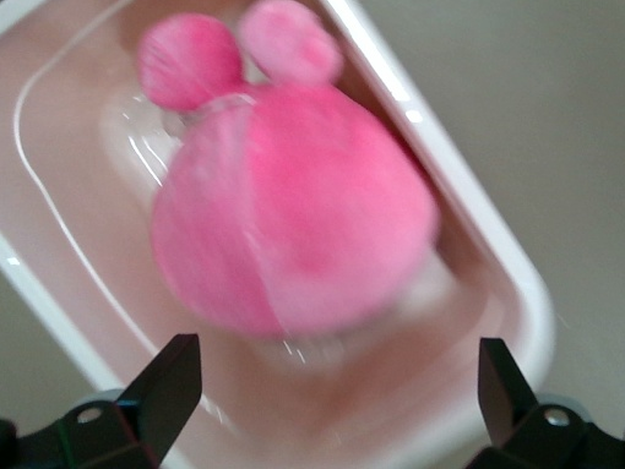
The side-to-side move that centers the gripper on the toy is 0.032 m left.
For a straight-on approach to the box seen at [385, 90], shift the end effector 0.017 m right and 0.095 m up.
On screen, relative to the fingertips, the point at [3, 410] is lower.
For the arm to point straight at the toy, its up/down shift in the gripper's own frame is 0.028 m up.
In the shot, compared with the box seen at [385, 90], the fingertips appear lower.
